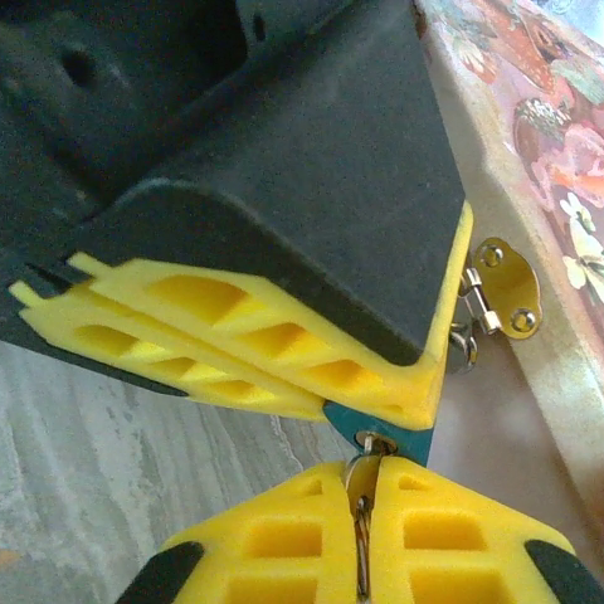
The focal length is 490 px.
Panning which way, right or left, would carry the brass hasp out of view before it ever reaches the centre?
1) right
2) left
Answer: 2) left
Looking from the camera, where would a wedge on the brass hasp stop it from drifting sideways into the padlock, right or left?
1) left
2) right
Answer: 1) left
If this image loads line by line from the top down, which of the brass hasp or the padlock appears on screen first?
1) the brass hasp
2) the padlock
Answer: 1) the brass hasp
